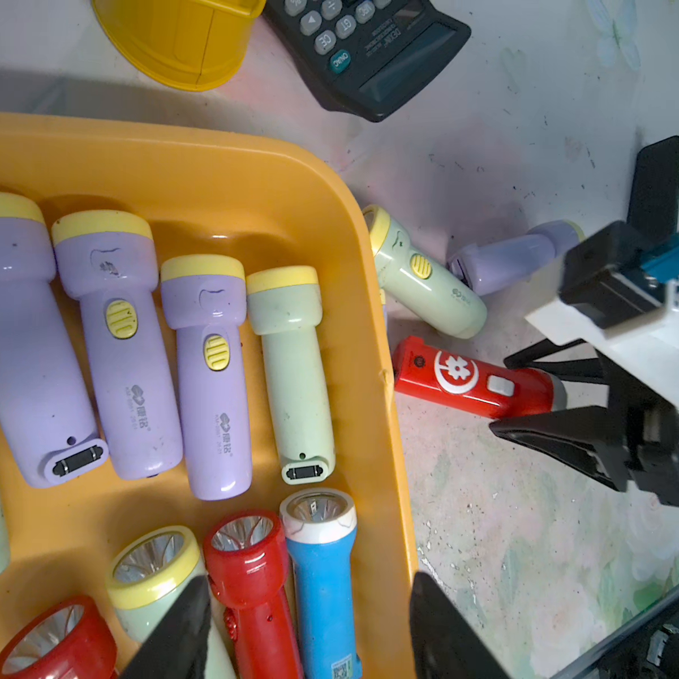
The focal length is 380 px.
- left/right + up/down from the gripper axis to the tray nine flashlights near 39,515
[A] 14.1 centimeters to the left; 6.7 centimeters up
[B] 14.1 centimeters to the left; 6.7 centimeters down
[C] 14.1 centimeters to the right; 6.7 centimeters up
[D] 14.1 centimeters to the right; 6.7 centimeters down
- B
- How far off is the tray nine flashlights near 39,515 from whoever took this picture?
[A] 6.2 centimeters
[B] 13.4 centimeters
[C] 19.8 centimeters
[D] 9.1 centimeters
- C
